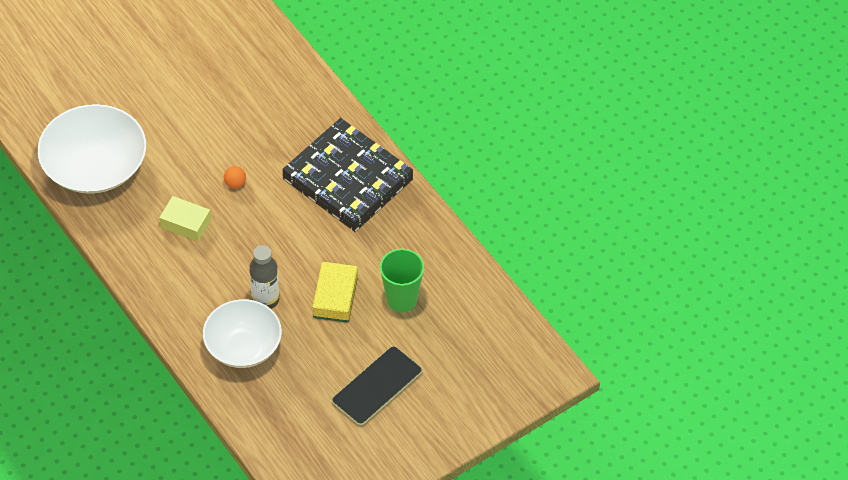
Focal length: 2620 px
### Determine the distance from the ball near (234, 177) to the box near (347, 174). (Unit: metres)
Approximately 0.20 m.

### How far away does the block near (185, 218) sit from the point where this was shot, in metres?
Approximately 4.56 m.

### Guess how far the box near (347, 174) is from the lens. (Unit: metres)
Approximately 4.61 m.

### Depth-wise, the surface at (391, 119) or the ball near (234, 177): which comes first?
The ball near (234, 177).

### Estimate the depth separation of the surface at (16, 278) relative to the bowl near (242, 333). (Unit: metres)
Approximately 1.04 m.

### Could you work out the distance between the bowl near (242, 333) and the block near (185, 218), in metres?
Approximately 0.25 m.

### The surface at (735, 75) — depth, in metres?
Approximately 5.82 m.

